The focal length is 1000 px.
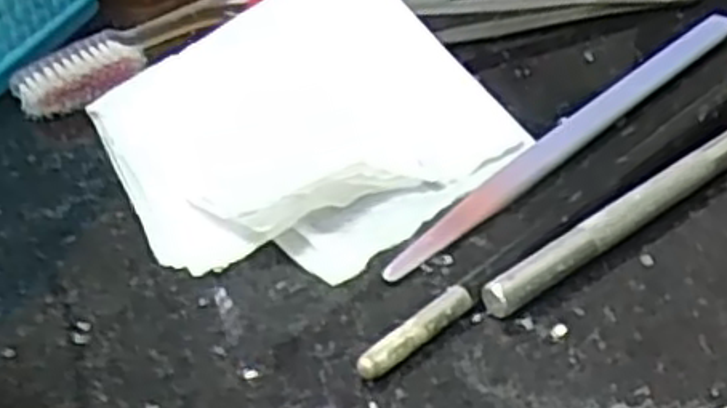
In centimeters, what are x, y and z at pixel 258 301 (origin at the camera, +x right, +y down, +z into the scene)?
(-2.3, 2.2, 22.4)

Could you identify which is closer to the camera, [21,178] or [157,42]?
[21,178]

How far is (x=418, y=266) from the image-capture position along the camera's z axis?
22.5 cm

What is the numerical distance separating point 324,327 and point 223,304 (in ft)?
0.08

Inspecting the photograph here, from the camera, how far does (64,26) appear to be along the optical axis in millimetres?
327

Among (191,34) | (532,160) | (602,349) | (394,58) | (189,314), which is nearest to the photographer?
(602,349)

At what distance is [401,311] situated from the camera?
21.7 cm

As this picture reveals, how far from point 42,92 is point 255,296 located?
106mm

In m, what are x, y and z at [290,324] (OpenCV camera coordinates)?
(-0.016, 0.026, 0.217)

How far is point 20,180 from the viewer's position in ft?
0.89

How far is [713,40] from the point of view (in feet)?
0.94

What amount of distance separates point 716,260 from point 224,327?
0.11 meters

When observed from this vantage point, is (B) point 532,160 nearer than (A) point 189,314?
No

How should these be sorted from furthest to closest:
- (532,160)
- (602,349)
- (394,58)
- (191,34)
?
(191,34)
(394,58)
(532,160)
(602,349)

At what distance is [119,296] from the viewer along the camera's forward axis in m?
0.23

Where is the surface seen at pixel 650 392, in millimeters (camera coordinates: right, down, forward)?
(55, 36, 192)

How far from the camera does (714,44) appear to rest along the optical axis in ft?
0.94

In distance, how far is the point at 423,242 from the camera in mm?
231

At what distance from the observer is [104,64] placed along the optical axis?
0.967 feet

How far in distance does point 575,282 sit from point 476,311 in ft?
0.08

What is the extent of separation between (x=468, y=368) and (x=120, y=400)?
0.07 metres

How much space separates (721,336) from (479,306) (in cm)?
4.9

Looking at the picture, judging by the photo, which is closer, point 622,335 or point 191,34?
point 622,335
